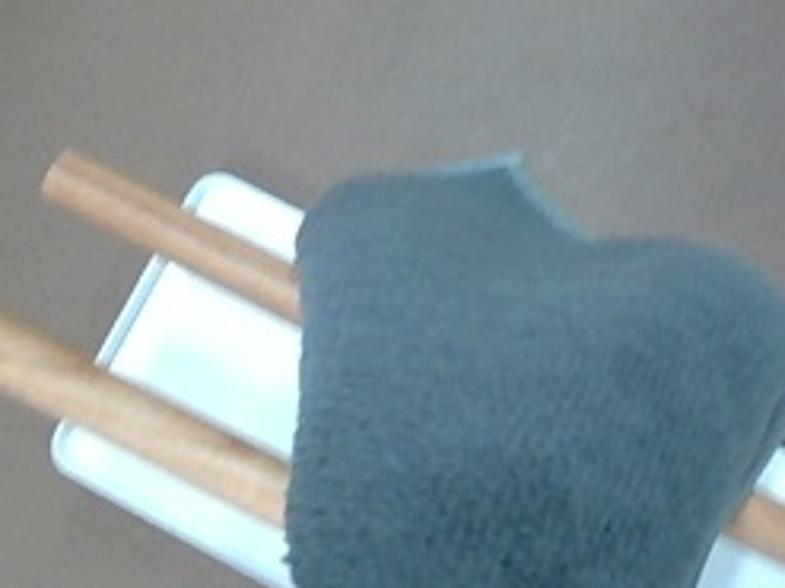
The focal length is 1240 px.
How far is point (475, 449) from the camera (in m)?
0.163
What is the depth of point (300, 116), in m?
0.422
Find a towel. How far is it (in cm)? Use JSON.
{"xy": [541, 408], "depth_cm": 16.9}
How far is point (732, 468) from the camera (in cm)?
17.8
